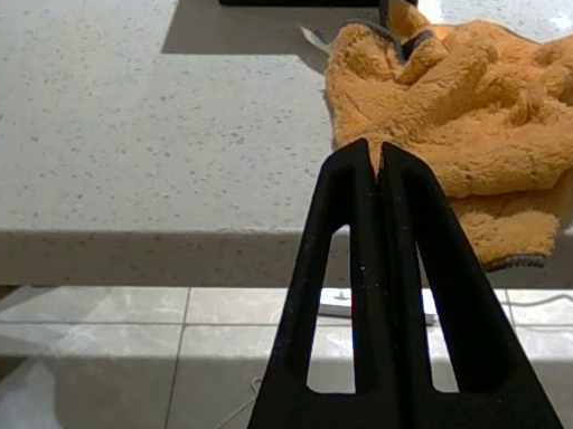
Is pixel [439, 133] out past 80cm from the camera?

No

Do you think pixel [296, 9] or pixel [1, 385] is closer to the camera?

pixel [296, 9]

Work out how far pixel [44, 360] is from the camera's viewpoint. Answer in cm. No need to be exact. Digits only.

135

